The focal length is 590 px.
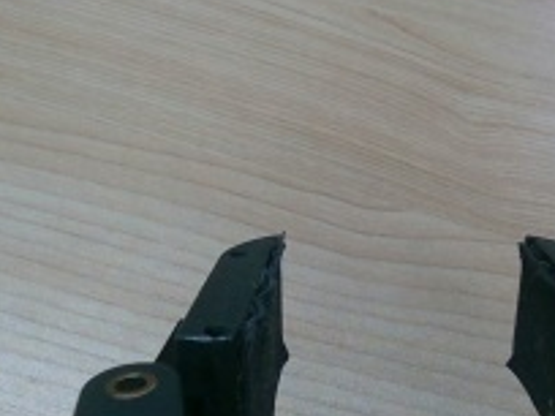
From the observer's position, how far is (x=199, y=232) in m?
0.177

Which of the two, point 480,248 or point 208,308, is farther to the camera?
point 480,248

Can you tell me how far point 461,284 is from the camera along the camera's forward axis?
0.549ft

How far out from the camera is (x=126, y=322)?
15.9 centimetres

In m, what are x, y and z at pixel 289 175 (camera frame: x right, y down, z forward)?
(0.004, -0.010, 0.191)

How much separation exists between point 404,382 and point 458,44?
0.144m

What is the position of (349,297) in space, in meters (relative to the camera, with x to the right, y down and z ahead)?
(0.021, 0.025, 0.164)

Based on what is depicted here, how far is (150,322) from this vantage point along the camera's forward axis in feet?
0.523

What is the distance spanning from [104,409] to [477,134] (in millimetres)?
171

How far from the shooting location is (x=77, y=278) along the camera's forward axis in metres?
0.167

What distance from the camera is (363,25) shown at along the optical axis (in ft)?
0.779

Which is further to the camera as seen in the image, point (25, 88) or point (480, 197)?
point (25, 88)

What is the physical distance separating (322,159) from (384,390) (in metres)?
0.080

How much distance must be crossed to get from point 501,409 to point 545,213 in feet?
0.229

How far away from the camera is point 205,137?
199mm

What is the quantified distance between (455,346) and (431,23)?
0.143 metres

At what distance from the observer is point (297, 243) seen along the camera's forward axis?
0.575ft

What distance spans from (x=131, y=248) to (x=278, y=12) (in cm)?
11.9

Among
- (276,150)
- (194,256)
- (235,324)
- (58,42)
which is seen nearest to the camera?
(235,324)

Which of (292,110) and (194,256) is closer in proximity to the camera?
(194,256)

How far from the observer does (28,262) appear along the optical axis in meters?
0.170

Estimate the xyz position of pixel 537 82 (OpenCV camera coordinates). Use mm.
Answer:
(101, -49, 222)

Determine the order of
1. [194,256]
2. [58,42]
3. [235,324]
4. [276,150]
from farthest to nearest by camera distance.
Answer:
[58,42] → [276,150] → [194,256] → [235,324]
